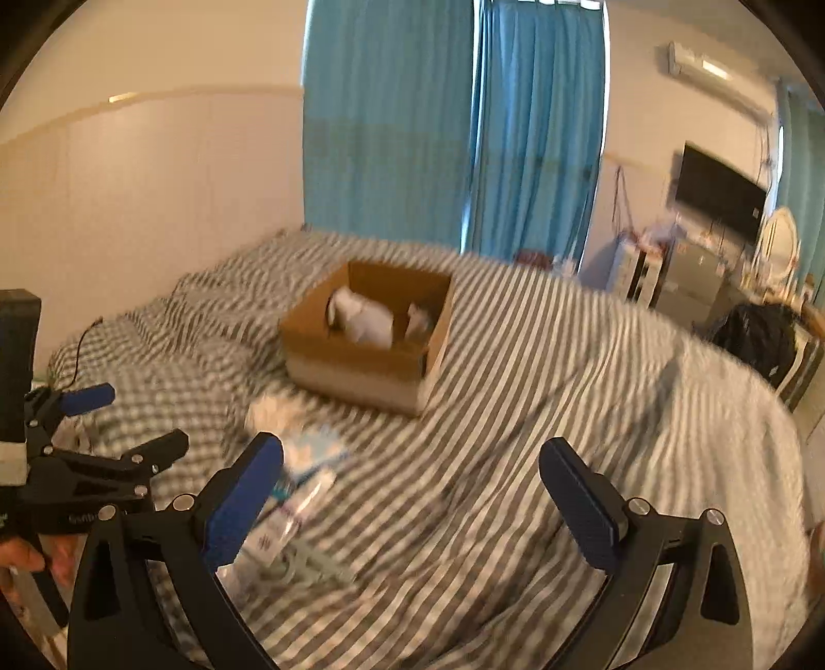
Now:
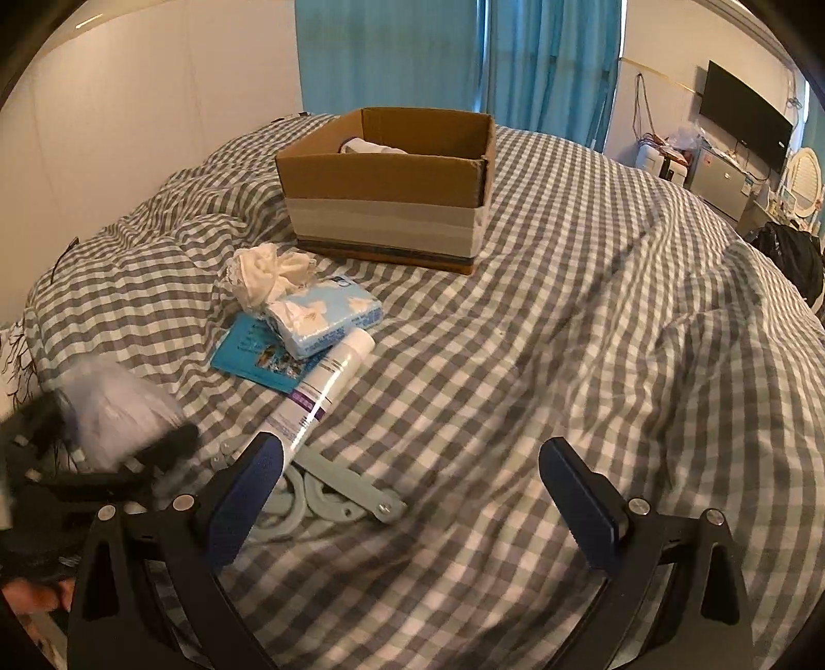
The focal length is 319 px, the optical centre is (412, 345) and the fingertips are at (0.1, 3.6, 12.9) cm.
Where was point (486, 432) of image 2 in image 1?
[408, 539]
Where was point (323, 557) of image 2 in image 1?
[303, 601]
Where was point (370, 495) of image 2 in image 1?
[335, 569]
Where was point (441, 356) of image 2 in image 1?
[387, 487]
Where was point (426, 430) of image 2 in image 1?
[372, 534]
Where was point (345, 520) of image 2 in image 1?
[318, 581]
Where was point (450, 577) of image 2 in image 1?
[381, 621]
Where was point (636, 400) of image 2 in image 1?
[523, 522]
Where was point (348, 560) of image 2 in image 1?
[318, 604]
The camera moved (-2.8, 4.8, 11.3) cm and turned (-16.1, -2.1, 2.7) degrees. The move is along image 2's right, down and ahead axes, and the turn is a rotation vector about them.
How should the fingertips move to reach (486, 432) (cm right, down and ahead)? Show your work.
Same point in image 1: (408, 539)
Lens distortion: large, but it mostly cancels out here
Corrected for the turn = (408, 539) rotated by (16.1, 2.1, -2.7) degrees = (426, 432)
Shift in x = 426 - 486 = -60 px
Pixels from centre = 426 - 412 = 14 px
Depth = (focal length * move right - pixels from centre * move ahead) / shift = (319 * (-2.8) - 14 * 11.3) / (-60) = (-893.2 - 158.2) / (-60) = -1051.4 / (-60) = 17.5 cm
Right of the camera ~ 4.3 cm
Down from the camera ~ 5.0 cm
Offset = (right, down, depth) - fingertips = (4.3, 5.0, 17.5) - (0.1, 3.6, 12.9) = (4.2, 1.4, 4.6) cm
Would closing now pinch that exact spot? no
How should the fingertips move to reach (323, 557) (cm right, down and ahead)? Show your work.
Same point in image 1: (303, 601)
Lens distortion: too large to triangulate
Depth by eye ~ 12.7 cm
Right of the camera ~ -4.4 cm
Down from the camera ~ 10.4 cm
Offset = (right, down, depth) - fingertips = (-4.4, 10.4, 12.7) - (0.1, 3.6, 12.9) = (-4.5, 6.8, -0.2) cm
Would closing now pinch that exact spot? no
